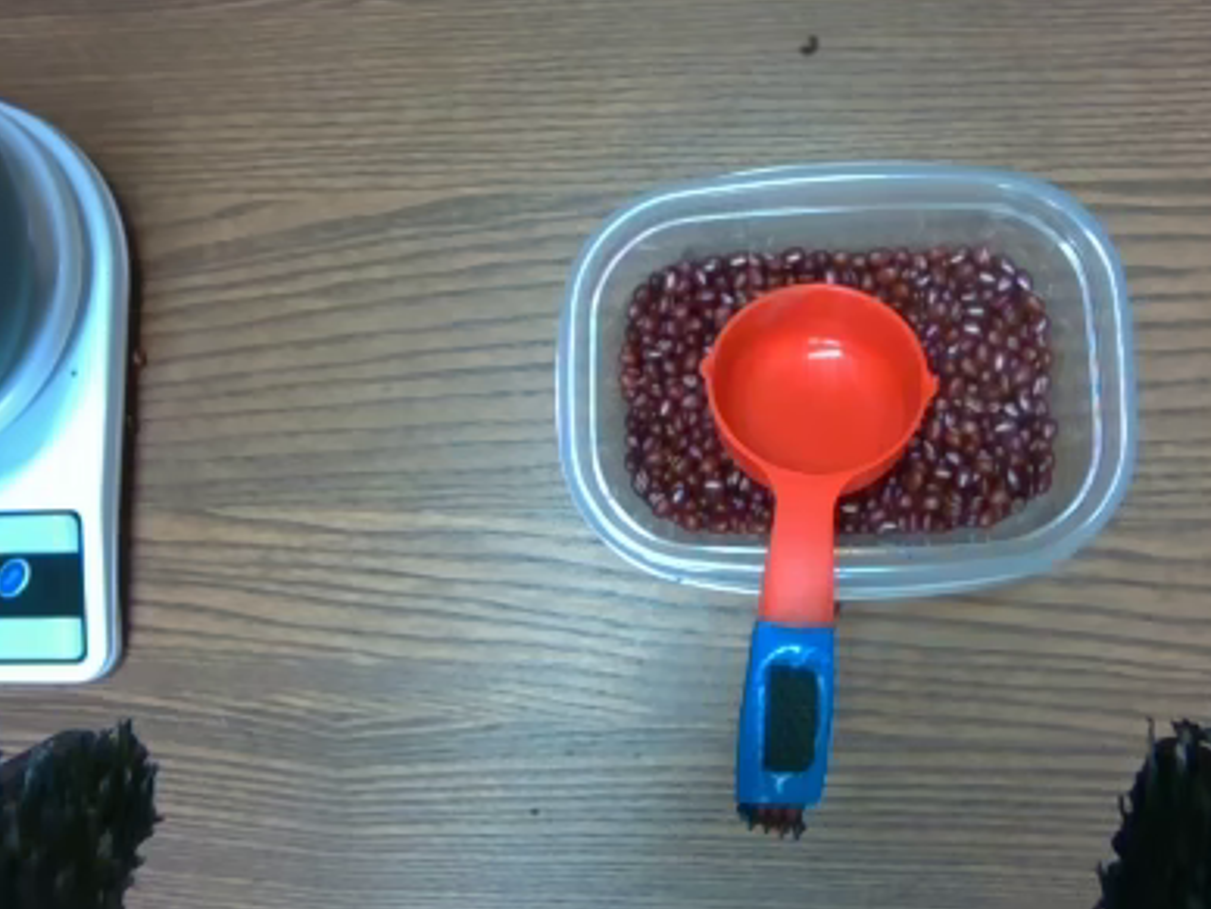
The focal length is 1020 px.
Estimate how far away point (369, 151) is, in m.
0.39
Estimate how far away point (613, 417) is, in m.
0.31
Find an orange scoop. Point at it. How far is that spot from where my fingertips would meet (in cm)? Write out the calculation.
Where the fingertips would meet: at (641, 789), depth ≈ 9.5 cm
Orange scoop: at (816, 370), depth ≈ 31.4 cm
Ahead = object depth − fingertip depth = 31.4 − 9.5 = 21.9 cm
Right of the fingertips ≈ 5.3 cm
Down from the fingertips ≈ -4.9 cm
Distance = √(ahead² + right² + down²) = √(21.9² + 5.3² + (-4.9)²) = 23.1 cm
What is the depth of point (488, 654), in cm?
36.1
